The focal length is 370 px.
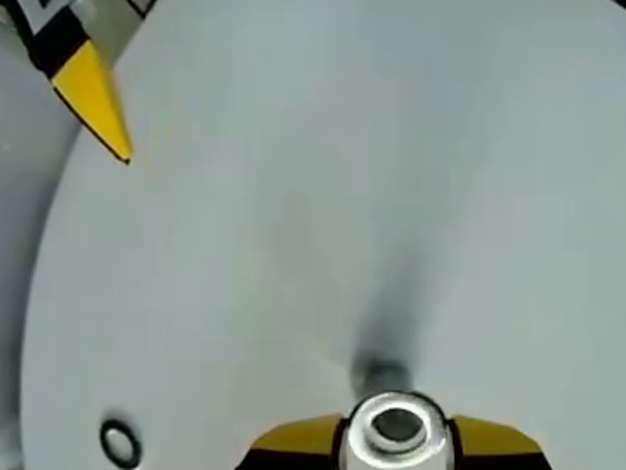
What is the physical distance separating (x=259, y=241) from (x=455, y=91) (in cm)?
14.9

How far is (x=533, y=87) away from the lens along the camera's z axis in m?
0.20

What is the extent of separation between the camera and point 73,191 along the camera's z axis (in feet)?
0.73

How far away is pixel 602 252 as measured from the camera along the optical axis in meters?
0.18

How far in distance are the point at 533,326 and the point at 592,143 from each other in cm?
13.5

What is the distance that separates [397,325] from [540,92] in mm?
182

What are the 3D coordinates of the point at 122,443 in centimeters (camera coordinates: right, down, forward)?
(-12.9, 12.7, 18.6)

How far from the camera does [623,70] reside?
0.653 ft

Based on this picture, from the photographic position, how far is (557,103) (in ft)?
0.65

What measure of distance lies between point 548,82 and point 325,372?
9.40 inches

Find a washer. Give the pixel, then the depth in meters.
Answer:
(392, 424), 0.115 meters

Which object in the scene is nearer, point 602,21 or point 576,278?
point 576,278

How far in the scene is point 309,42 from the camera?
0.22 m

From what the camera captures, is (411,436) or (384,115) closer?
(411,436)

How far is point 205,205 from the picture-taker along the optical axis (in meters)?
0.21

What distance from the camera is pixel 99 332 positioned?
201 mm

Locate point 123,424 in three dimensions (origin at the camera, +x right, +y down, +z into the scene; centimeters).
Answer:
(-12.5, 11.3, 18.8)

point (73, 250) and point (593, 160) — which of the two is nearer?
point (593, 160)
